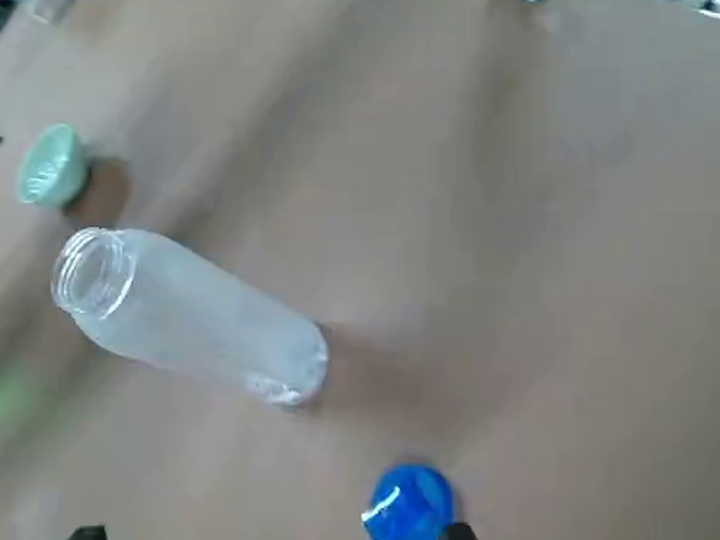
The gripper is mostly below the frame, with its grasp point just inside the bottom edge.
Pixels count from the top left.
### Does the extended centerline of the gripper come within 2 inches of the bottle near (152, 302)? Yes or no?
no

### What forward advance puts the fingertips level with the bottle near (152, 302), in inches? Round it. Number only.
8

